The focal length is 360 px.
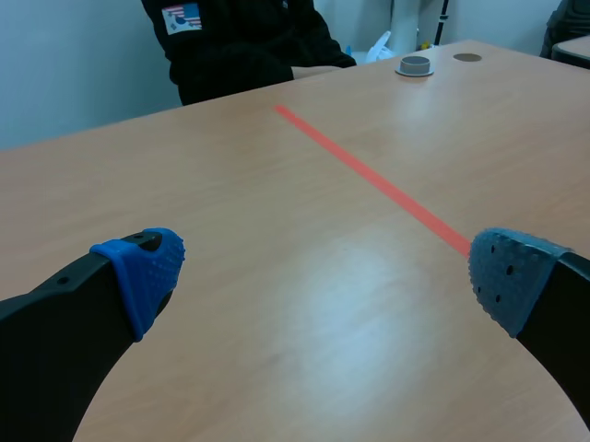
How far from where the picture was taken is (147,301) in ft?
0.311

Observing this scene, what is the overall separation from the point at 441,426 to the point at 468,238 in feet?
0.633

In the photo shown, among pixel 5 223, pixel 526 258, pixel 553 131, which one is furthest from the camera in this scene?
pixel 553 131

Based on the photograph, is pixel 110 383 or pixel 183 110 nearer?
pixel 110 383

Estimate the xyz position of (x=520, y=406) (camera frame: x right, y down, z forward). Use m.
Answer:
(0.151, 0.122, 0.244)

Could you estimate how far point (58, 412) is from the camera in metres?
0.069

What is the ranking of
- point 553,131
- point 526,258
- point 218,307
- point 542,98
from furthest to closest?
1. point 542,98
2. point 553,131
3. point 218,307
4. point 526,258

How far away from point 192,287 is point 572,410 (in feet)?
1.024

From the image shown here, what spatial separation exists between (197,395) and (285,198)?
0.247 metres

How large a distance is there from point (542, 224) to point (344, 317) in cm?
23.8

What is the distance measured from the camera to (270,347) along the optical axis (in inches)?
11.59

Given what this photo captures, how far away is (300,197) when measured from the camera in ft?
1.461

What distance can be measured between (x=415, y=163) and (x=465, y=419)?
0.325 m

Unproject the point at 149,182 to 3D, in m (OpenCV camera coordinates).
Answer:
(-0.205, -0.062, 0.500)

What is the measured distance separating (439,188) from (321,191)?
0.465 ft

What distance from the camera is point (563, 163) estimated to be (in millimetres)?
451

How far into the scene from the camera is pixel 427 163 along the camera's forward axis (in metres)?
0.478

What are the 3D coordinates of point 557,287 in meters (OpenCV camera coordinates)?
(0.057, 0.013, 0.078)

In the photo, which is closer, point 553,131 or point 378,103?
point 553,131

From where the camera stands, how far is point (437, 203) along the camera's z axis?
0.415 metres

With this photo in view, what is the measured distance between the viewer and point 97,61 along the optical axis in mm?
891

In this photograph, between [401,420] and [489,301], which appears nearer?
[489,301]

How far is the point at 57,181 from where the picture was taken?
52.2 centimetres
